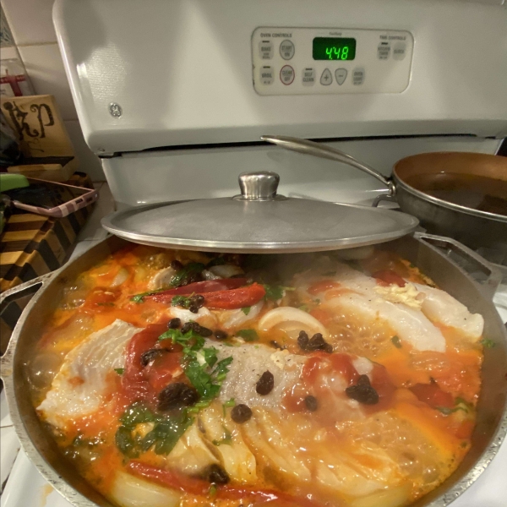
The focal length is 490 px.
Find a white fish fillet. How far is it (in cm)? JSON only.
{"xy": [384, 310], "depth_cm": 40.5}
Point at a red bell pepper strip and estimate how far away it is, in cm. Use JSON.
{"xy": [204, 486], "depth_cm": 31.5}
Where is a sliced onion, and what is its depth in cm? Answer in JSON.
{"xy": [291, 322], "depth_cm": 39.9}
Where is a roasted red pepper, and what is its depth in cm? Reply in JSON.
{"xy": [198, 288], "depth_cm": 43.5}
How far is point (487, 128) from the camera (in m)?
0.491
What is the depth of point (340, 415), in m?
0.339
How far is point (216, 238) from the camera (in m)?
0.358
